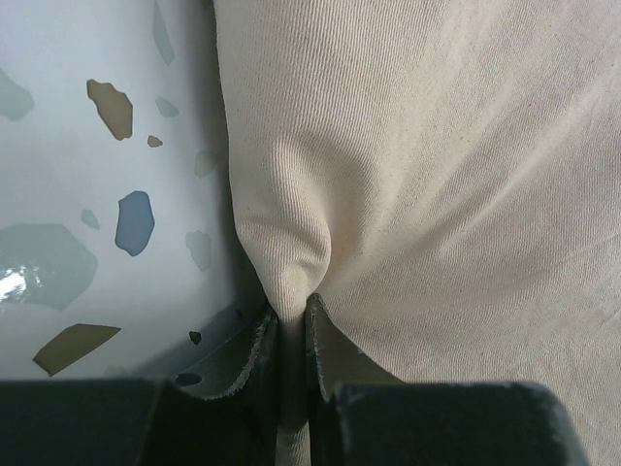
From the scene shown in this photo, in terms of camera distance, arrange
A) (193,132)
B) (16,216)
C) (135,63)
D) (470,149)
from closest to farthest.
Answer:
(16,216) → (135,63) → (193,132) → (470,149)

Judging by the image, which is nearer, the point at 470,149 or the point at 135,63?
the point at 135,63

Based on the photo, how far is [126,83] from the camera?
3.47 inches

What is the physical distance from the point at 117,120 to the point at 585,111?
0.569 feet

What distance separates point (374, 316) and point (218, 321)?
0.193 ft

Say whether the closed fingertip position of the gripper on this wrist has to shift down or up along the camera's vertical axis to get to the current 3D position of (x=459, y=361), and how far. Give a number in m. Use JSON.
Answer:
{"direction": "down", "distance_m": 0.028}

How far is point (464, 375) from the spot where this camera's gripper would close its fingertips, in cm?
8.1

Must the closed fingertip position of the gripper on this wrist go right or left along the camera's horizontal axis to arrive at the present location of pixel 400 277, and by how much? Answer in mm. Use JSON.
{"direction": "right", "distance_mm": 40}

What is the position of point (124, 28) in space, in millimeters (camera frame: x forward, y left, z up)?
(87, 45, 48)

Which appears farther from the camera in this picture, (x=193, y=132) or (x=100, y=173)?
(x=193, y=132)

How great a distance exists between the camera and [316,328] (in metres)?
0.104

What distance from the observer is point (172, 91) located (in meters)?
0.102

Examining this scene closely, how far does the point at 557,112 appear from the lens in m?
0.151

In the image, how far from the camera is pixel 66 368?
0.075m

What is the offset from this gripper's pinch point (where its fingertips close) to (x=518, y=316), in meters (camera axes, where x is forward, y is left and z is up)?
(0.010, -0.093, -0.009)

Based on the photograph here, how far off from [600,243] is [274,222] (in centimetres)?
14.5

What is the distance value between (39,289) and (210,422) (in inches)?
1.67

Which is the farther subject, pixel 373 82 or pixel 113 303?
pixel 373 82

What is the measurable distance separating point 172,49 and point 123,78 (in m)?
0.021

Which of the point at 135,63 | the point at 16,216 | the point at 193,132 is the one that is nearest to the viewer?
the point at 16,216

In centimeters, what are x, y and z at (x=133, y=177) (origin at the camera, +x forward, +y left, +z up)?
(9.1, 4.4, 1.4)

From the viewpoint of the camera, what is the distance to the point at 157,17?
9.7 centimetres

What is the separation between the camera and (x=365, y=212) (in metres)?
0.124

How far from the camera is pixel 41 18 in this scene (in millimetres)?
70

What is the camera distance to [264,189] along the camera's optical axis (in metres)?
0.111

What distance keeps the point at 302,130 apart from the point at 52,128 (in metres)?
0.059

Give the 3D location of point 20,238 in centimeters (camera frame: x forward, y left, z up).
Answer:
(6.6, 5.3, 0.0)
